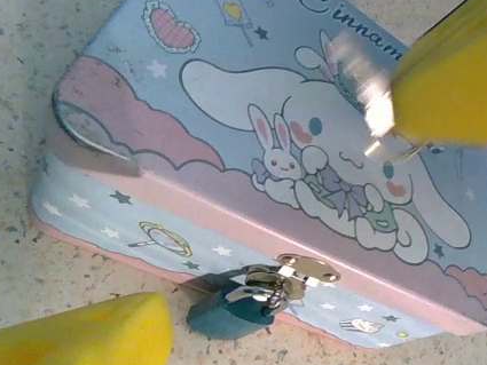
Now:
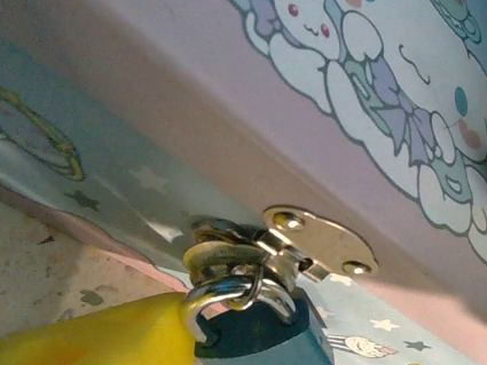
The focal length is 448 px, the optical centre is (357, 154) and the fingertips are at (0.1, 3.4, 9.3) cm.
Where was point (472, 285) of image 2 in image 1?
[401, 278]
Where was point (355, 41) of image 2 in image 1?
[310, 163]
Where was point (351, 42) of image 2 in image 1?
[307, 165]
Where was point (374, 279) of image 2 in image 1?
[343, 282]
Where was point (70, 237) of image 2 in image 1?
[185, 286]
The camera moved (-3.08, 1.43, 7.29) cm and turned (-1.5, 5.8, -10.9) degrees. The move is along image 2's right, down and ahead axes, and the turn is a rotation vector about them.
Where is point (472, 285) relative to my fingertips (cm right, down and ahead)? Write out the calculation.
Same point in image 1: (401, 278)
Lens distortion: small
Corrected for the turn = (401, 278) rotated by (1.5, -5.8, 10.9) degrees = (333, 267)
Shift in x = 333 − 472 = -139 px
Pixels from centre = 333 − 357 = -24 px
Depth = (focal length × move right − pixels from centre × move ahead) ÷ shift = (448 × (-3.08) − (-24) × 7.29) ÷ (-139) = (-1379.84 − (-174.96)) ÷ (-139) = -1204.88 ÷ (-139) = 8.7 cm
Right of the camera = (x − centre x) × depth ÷ focal length = (472 − 357) × 8.7 ÷ 448 = 2.2 cm
Down from the camera = (y − centre y) × depth ÷ focal length = (285 − 154) × 8.7 ÷ 448 = 2.5 cm
Offset = (right, down, depth) − fingertips = (2.2, 2.5, 8.7) − (0.1, 3.4, 9.3) = (2.1, -0.9, -0.6) cm
Between the fingers? maybe
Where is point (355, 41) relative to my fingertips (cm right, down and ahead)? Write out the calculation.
Same point in image 1: (310, 163)
Lens distortion: small
Corrected for the turn = (310, 163) rotated by (1.5, -5.8, 10.9) degrees = (264, 138)
Shift in y = 138 − 41 = 97 px
Pixels from centre = 138 − 154 = -16 px
Depth = (focal length × move down − pixels from centre × move ahead) ÷ shift = (448 × 1.43 − (-16) × 7.29) ÷ 97 = (640.64 − (-116.64)) ÷ 97 = 757.28 ÷ 97 = 7.8 cm
Right of the camera = (x − centre x) × depth ÷ focal length = (355 − 357) × 7.8 ÷ 448 = 0.0 cm
Down from the camera = (y − centre y) × depth ÷ focal length = (41 − 154) × 7.8 ÷ 448 = -2.0 cm
Offset = (right, down, depth) − fingertips = (0.0, -2.0, 7.8) − (0.1, 3.4, 9.3) = (-0.1, -5.4, -1.5) cm
Between the fingers? no
